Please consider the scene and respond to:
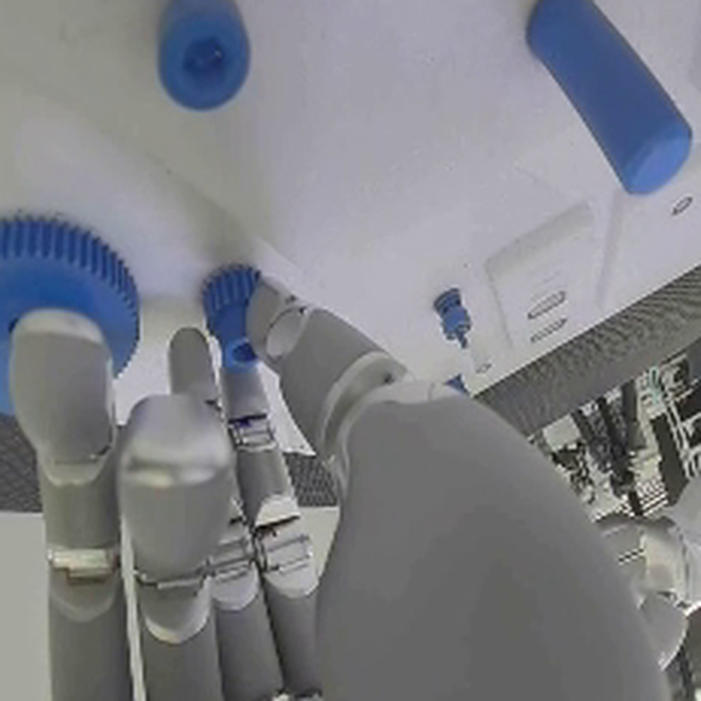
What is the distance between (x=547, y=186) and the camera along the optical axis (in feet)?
0.477

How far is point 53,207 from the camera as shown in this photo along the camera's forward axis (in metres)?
0.085

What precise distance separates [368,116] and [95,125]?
59mm

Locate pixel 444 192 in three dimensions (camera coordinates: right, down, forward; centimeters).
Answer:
(2.8, -3.8, 12.0)

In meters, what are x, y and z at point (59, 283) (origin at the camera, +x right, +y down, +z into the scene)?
(-0.072, -0.016, 0.089)

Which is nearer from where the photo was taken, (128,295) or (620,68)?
(620,68)

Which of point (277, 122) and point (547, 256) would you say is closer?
point (277, 122)

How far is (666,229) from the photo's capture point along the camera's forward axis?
0.185 meters

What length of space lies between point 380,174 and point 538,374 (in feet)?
1.030

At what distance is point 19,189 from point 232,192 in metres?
0.051

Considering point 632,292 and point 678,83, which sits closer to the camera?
point 678,83

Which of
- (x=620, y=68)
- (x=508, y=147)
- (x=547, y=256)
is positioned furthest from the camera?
(x=547, y=256)

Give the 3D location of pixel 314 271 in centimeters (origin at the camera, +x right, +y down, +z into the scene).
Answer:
(-1.2, -2.1, 13.6)

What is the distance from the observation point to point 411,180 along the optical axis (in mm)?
113

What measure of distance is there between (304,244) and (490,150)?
57 millimetres

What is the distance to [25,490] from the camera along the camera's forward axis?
7.43 inches

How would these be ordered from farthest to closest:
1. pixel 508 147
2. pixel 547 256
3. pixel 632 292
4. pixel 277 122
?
1. pixel 632 292
2. pixel 547 256
3. pixel 508 147
4. pixel 277 122

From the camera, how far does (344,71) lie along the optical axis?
3.05 inches

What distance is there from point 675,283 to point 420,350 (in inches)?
10.02

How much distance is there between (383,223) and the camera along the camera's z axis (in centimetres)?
12.6

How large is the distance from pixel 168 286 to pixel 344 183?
6.0 cm

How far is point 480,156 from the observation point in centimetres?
10.9

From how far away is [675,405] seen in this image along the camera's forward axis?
11.781 feet
